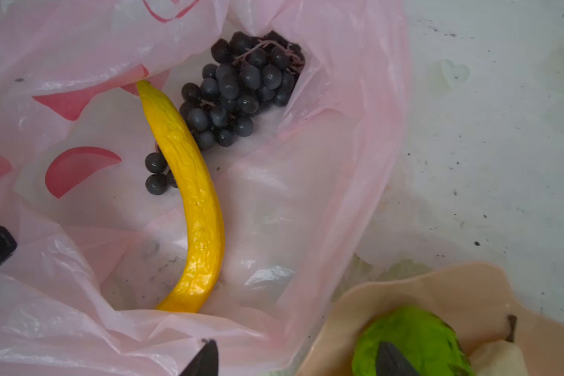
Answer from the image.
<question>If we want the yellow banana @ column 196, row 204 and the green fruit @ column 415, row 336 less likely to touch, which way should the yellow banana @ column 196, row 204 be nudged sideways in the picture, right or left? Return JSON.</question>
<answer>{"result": "left"}</answer>
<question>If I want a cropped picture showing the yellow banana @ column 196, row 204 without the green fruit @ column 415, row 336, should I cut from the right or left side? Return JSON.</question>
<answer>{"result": "right"}</answer>
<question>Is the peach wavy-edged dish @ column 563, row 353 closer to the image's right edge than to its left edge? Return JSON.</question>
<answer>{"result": "yes"}</answer>
